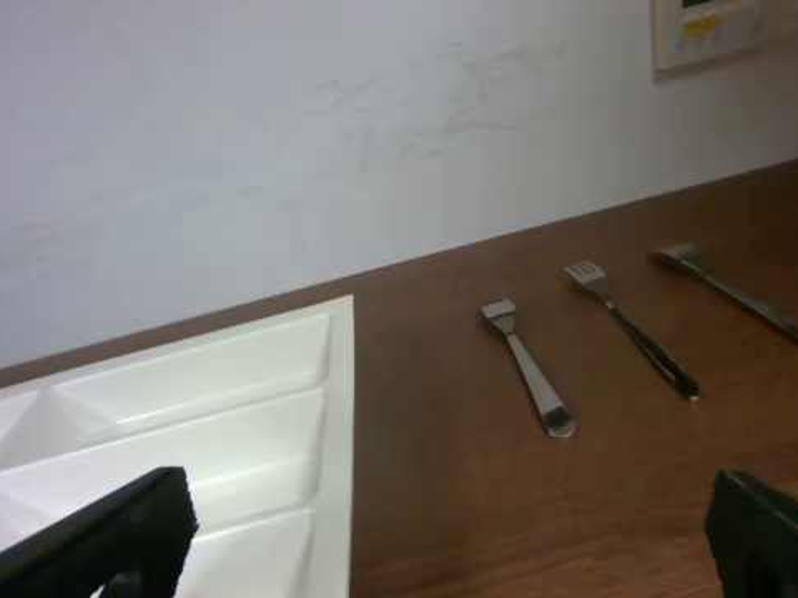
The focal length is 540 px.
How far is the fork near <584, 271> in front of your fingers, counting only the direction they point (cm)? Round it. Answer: 40
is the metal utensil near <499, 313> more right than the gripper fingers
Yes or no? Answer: Yes
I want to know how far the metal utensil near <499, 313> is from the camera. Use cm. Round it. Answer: 47
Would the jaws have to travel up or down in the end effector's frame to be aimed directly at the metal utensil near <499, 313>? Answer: down
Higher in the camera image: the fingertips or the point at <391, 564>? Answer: The fingertips
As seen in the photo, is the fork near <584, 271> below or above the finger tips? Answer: Above
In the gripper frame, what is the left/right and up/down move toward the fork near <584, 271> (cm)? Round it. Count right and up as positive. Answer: (13, -12)
